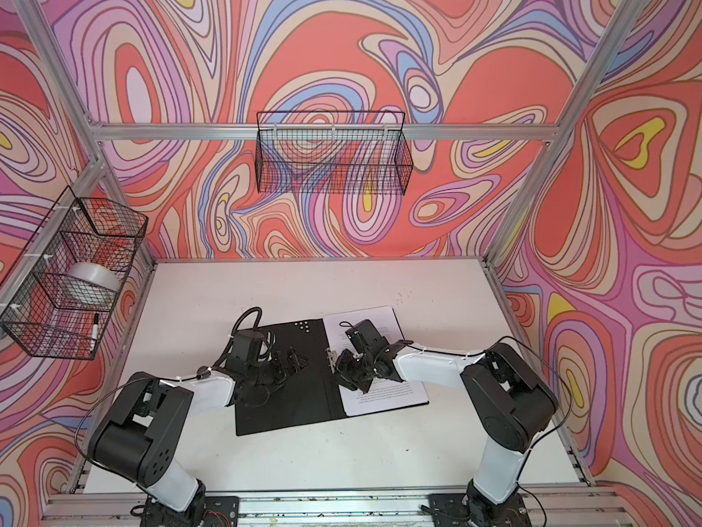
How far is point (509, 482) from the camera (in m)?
0.596
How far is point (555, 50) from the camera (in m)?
0.812
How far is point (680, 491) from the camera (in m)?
0.642
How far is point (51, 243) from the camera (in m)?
0.736
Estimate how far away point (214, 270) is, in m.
1.247
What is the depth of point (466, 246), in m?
1.269
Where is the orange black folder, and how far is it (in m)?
(314, 395), 0.916 m
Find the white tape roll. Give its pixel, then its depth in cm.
(90, 284), 70.9 cm
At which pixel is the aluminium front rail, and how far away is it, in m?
(66, 515), 0.757 m
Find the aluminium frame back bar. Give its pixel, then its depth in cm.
(383, 132), 90.4 cm
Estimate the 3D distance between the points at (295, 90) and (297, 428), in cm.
82.7
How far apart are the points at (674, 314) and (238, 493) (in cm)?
91.7
